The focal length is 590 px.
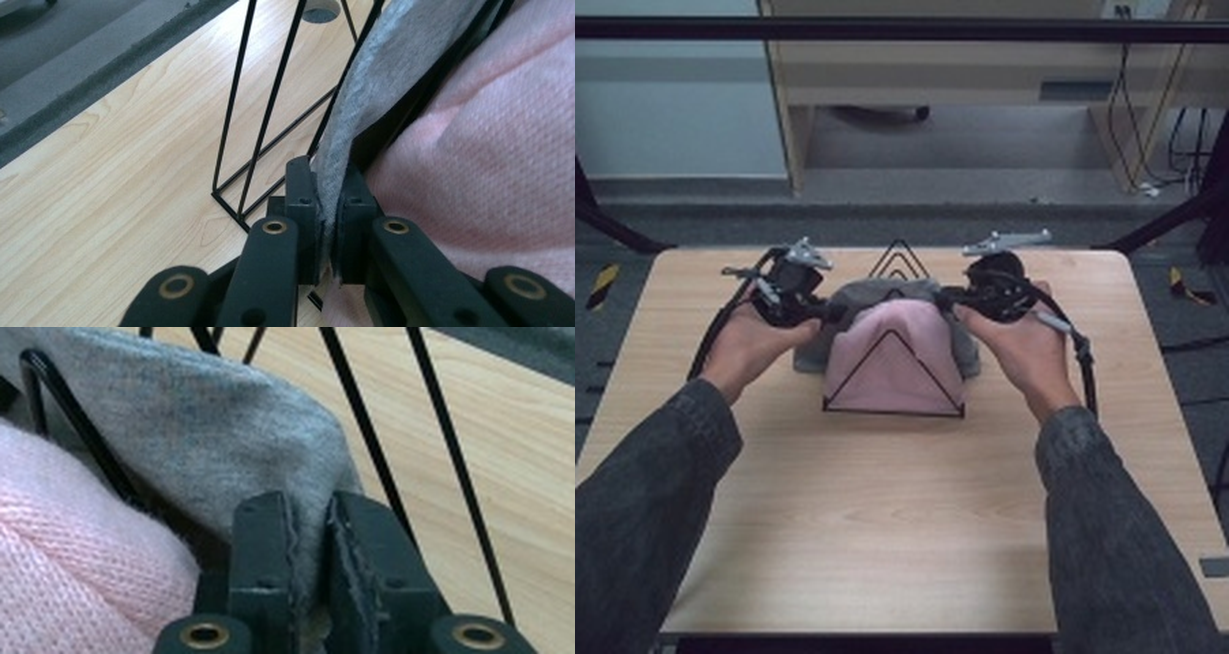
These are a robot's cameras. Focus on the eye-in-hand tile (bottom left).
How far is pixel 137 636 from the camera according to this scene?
73 mm

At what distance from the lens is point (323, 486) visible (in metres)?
0.101

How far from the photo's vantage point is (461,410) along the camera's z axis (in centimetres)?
33.9

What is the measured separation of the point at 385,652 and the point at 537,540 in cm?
23.2

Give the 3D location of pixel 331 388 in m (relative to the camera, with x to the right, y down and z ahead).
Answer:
(0.025, -0.061, 0.355)

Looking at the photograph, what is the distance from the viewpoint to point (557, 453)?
12.41 inches

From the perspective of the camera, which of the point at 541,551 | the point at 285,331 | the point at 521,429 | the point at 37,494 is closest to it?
the point at 37,494

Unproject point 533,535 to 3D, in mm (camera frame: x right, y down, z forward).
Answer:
(115, 21, 285)

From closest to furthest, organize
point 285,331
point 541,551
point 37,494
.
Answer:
point 37,494 → point 541,551 → point 285,331

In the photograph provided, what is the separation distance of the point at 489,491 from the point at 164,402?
0.232 meters

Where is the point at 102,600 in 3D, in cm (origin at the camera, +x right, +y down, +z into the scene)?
(-2.3, 1.4, 7.2)

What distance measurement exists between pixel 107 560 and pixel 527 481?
0.272 meters

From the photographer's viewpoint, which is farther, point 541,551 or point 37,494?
point 541,551

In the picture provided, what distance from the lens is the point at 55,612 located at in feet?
0.248

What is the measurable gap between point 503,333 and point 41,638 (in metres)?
1.347

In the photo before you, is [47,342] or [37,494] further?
[47,342]

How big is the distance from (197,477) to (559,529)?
0.233m

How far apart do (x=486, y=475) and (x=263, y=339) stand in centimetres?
16.9

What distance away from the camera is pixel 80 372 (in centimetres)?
11.3

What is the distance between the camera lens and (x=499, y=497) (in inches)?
11.78

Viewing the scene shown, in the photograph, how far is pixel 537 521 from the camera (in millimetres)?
290

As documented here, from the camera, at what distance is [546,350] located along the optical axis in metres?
1.237

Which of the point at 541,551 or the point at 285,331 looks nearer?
the point at 541,551
